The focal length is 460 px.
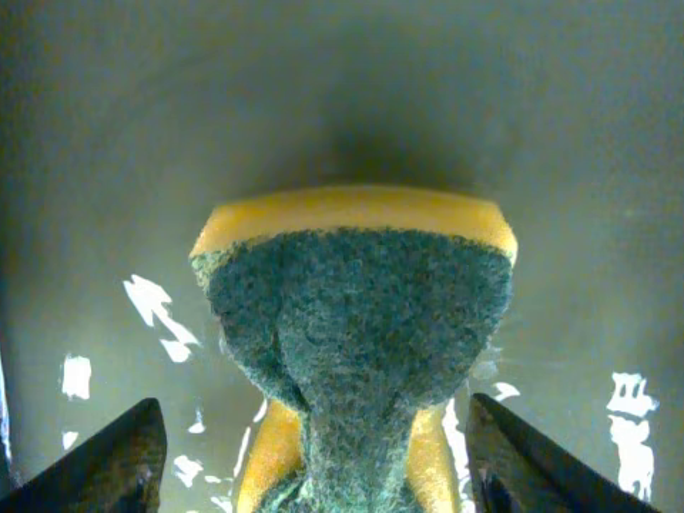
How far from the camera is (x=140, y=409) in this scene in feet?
0.28

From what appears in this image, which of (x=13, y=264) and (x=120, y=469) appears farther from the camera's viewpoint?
(x=13, y=264)

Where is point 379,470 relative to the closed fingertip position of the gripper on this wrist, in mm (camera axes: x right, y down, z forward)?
(13, 6, -8)

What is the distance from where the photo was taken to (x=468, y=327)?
77 mm

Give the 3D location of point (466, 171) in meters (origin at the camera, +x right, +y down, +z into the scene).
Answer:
(0.024, -0.017, 0.091)

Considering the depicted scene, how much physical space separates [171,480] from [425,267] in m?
0.10

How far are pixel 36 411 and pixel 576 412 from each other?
0.458 feet

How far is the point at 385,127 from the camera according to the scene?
3.49 inches

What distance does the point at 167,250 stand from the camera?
0.10 m

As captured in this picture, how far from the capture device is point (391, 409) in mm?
82

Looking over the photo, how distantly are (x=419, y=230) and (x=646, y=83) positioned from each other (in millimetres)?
51

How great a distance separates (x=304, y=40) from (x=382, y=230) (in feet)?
0.14

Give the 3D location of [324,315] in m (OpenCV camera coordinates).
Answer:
(-0.003, 0.010, 0.075)

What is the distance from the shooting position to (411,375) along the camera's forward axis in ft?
0.26

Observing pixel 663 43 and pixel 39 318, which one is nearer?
pixel 663 43

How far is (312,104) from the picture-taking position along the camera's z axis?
0.292ft

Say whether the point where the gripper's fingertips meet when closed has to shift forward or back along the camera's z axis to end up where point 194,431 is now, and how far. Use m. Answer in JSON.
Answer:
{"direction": "forward", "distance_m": 0.023}

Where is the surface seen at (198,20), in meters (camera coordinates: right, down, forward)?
(-0.028, -0.046, 0.088)

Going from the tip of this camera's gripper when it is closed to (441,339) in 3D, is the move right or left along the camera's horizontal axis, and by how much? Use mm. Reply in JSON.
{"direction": "right", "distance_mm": 22}

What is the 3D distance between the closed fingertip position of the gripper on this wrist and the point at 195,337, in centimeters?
3.5

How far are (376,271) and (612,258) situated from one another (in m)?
0.05

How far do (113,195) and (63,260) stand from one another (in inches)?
0.88

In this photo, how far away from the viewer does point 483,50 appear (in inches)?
3.34

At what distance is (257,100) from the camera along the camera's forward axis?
91 mm

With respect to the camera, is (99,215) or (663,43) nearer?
(663,43)
